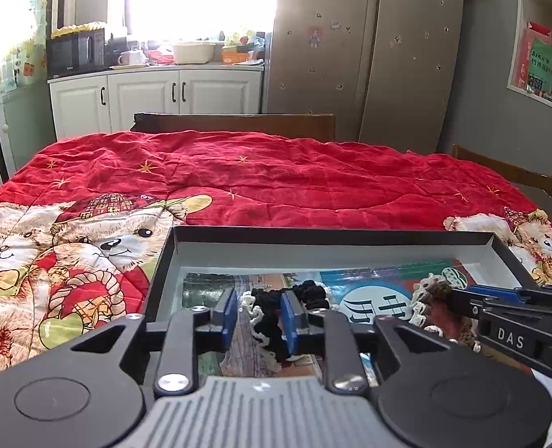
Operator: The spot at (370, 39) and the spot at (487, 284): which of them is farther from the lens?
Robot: The spot at (370, 39)
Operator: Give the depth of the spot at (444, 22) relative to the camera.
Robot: About 1017 mm
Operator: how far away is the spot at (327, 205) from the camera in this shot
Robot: About 343 mm
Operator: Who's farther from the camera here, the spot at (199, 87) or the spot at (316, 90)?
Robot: The spot at (199, 87)
